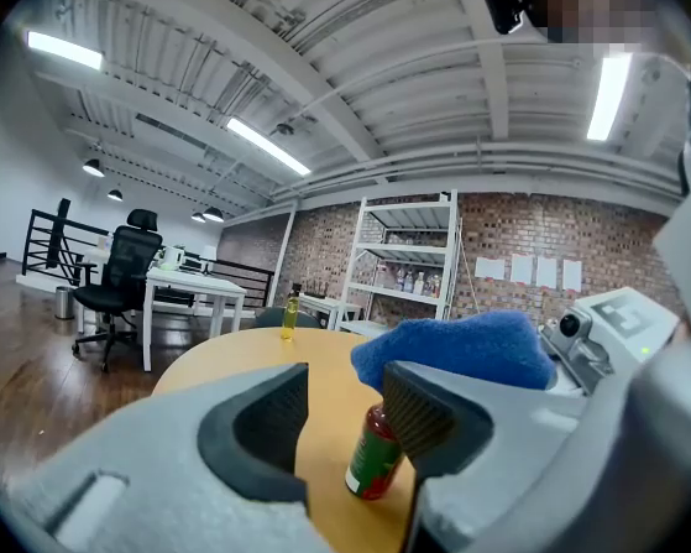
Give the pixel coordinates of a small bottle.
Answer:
(376, 452)

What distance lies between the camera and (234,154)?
244.2 cm

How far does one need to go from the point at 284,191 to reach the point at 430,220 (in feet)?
10.307

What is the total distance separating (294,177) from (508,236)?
3541mm

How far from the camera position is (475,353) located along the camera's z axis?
0.083m

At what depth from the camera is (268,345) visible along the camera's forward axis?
0.544m

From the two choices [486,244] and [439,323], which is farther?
[486,244]

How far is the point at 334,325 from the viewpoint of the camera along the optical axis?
2010 millimetres

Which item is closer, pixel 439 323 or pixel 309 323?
pixel 439 323

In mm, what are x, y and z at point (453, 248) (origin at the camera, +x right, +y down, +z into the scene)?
(874, -231, 1381)

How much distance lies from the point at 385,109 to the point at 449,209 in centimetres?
138.2

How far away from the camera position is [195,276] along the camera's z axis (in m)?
1.577

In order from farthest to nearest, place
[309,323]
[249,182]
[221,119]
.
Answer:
[249,182] → [221,119] → [309,323]

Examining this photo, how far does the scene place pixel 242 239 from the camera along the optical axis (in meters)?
5.181

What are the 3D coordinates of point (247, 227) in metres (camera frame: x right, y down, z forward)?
(-2.961, -1.496, 5.181)

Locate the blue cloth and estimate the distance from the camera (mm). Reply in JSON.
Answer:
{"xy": [453, 349], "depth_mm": 90}

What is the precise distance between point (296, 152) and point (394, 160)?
5.705 ft

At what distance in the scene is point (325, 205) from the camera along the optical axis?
3.332 m

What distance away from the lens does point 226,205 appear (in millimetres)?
4718
